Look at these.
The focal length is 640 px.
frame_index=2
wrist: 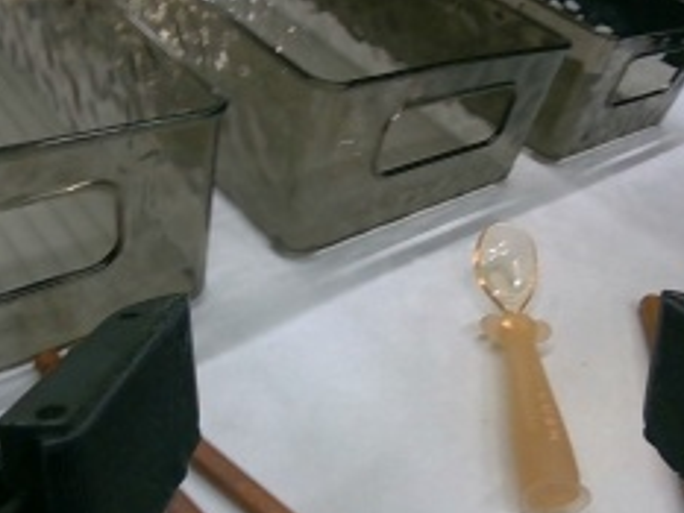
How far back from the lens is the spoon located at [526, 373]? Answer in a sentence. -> In camera coordinates, the spoon located at [526, 373] has a depth of 0.22m.
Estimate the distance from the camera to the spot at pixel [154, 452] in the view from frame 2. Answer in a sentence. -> The range from the camera to the spot at pixel [154, 452] in the view from frame 2 is 0.08m.
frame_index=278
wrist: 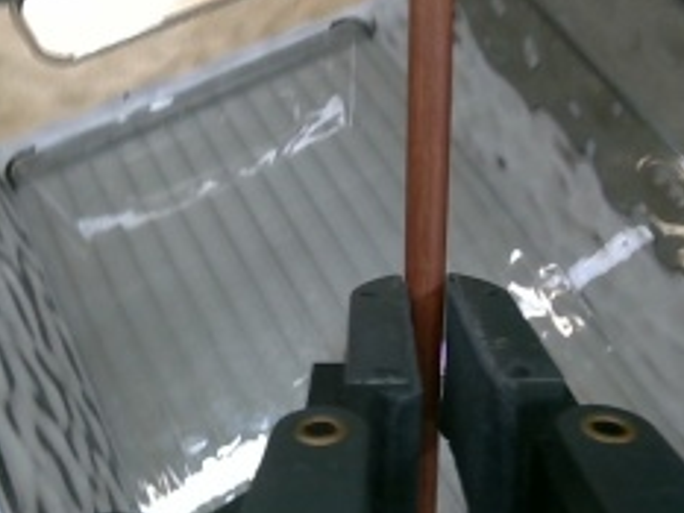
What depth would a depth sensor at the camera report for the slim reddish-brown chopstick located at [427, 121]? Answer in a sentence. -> The estimated depth of the slim reddish-brown chopstick located at [427, 121] from the camera is 0.09m.
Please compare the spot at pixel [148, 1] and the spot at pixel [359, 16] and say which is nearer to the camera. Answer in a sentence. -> For the spot at pixel [148, 1] versus the spot at pixel [359, 16], closer to the camera is the spot at pixel [148, 1].
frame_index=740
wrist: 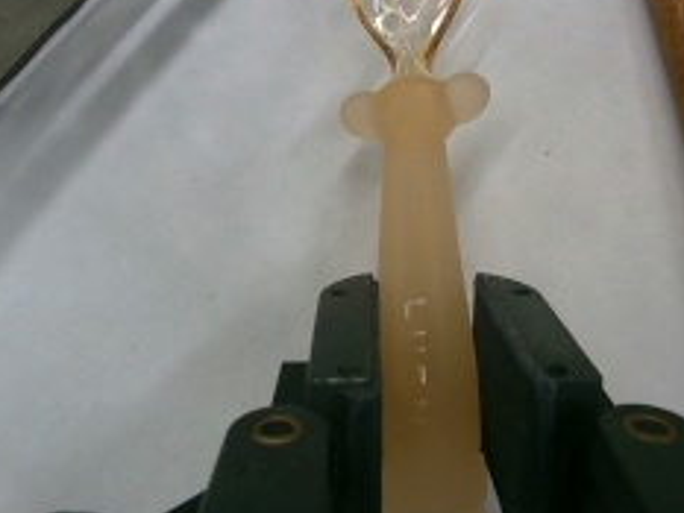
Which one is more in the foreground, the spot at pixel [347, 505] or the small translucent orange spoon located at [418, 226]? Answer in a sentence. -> Out of the spot at pixel [347, 505] and the small translucent orange spoon located at [418, 226], closest to the camera is the spot at pixel [347, 505].
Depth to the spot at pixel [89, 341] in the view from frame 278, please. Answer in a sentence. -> The spot at pixel [89, 341] in the view from frame 278 sits 0.20m from the camera.
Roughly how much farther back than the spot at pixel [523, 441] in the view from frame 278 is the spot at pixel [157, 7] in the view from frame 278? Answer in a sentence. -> The distance from the camera to the spot at pixel [157, 7] in the view from frame 278 exceeds that to the spot at pixel [523, 441] in the view from frame 278 by 0.15m.
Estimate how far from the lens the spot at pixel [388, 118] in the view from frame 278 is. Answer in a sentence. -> The spot at pixel [388, 118] in the view from frame 278 appears at a camera distance of 0.24m.
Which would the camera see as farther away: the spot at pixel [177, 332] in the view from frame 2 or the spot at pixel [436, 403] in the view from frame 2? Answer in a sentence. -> Comparing how far the spot at pixel [177, 332] in the view from frame 2 and the spot at pixel [436, 403] in the view from frame 2 are from the camera, the farther is the spot at pixel [436, 403] in the view from frame 2.
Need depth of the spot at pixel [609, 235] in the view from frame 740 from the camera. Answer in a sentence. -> The spot at pixel [609, 235] in the view from frame 740 has a depth from the camera of 0.13m.
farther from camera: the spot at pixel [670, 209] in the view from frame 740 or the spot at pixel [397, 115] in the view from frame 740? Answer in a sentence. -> Comparing the spot at pixel [397, 115] in the view from frame 740 and the spot at pixel [670, 209] in the view from frame 740, the more distant object is the spot at pixel [670, 209] in the view from frame 740.
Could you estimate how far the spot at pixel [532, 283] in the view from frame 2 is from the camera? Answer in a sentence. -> Along the camera's viewing axis, the spot at pixel [532, 283] in the view from frame 2 is 0.28m out.
